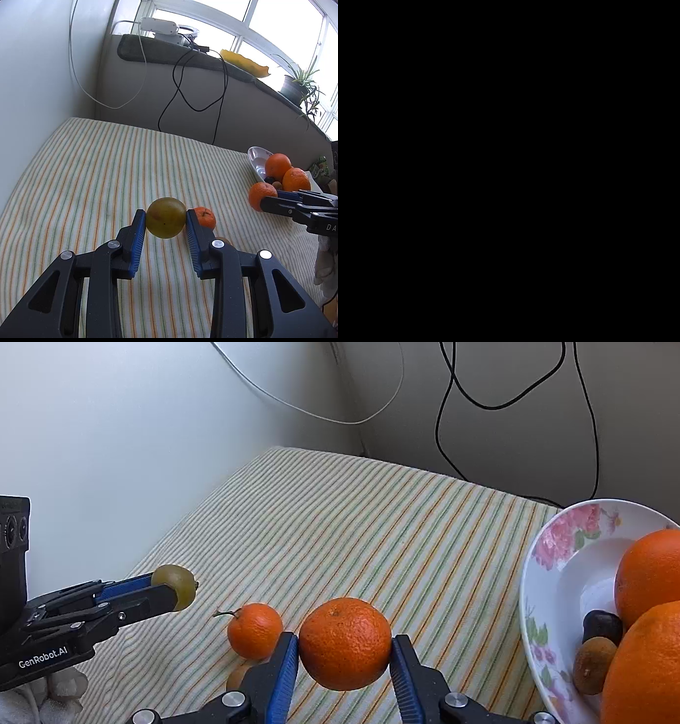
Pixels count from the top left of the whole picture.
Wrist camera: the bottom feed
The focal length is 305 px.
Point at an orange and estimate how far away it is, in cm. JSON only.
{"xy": [344, 643], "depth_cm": 10.5}
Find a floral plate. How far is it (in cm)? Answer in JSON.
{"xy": [551, 570], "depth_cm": 14.2}
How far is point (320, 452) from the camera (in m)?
0.353
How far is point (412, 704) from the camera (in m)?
0.079
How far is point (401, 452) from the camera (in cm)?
51.3
